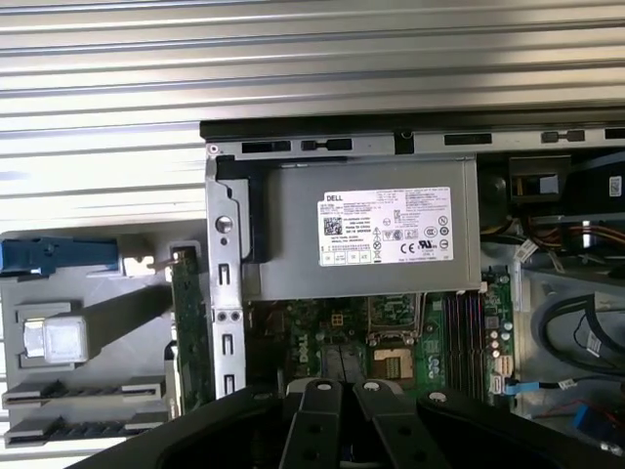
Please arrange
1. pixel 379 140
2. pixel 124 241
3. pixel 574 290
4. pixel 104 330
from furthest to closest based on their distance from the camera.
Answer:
pixel 574 290 > pixel 124 241 > pixel 104 330 > pixel 379 140

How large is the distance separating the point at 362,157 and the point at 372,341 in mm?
207

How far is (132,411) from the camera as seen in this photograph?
0.371m

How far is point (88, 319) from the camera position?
239 millimetres

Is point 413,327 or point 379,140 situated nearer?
point 379,140

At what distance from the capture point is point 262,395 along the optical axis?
0.356ft

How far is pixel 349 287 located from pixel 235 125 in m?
0.111

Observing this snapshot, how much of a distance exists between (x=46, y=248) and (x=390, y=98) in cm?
31.5

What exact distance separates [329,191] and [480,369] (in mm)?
254

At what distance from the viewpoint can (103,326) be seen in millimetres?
259

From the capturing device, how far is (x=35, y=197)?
1.240 feet

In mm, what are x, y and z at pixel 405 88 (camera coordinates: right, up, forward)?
(91, 148, 377)

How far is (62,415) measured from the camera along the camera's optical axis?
37.1 centimetres

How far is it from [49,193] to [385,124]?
1.128 feet

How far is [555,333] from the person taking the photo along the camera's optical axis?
0.379 meters

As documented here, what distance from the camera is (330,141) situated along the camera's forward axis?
21.2 cm

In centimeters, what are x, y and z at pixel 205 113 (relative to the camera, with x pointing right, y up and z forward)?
(-10.6, 12.3, 37.7)

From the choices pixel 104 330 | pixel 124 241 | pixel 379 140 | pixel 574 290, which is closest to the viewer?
pixel 379 140

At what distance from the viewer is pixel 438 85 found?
0.377 metres

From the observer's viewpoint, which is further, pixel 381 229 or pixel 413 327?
pixel 413 327

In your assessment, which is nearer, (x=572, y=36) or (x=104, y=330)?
(x=104, y=330)

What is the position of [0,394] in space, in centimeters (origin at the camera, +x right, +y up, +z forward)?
(-31.0, -15.4, 37.8)

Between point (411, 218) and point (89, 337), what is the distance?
0.689 ft
